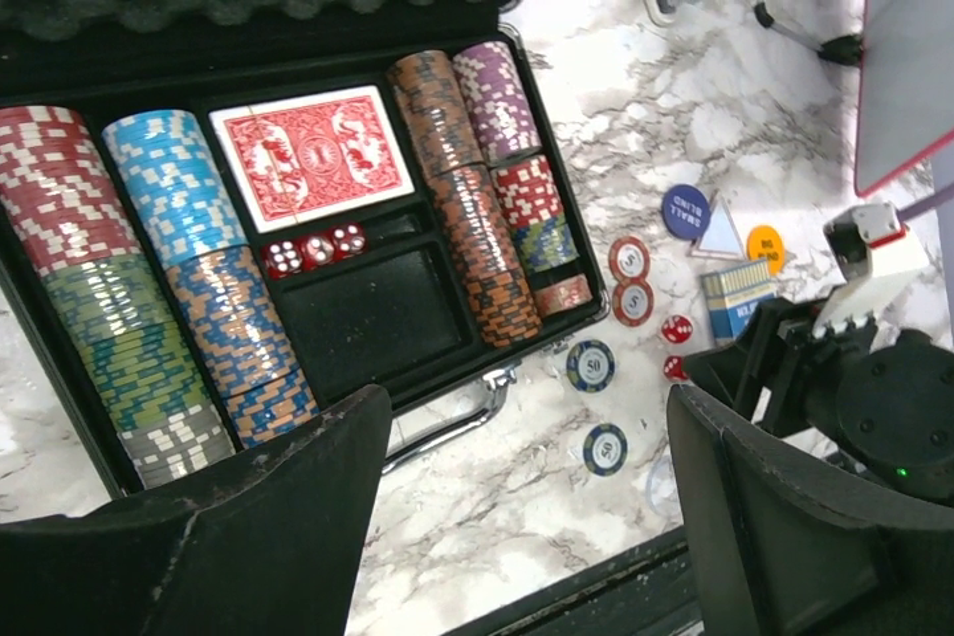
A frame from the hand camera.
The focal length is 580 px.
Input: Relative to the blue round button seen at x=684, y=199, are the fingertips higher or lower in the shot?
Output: lower
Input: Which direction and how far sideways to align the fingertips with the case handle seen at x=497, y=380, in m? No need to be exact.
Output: left 0.03
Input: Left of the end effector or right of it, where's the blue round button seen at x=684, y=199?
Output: right
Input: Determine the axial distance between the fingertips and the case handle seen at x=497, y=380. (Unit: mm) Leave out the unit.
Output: 125
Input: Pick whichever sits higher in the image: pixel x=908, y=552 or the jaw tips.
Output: the jaw tips
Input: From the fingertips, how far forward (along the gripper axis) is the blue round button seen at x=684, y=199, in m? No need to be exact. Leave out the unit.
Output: 0.31
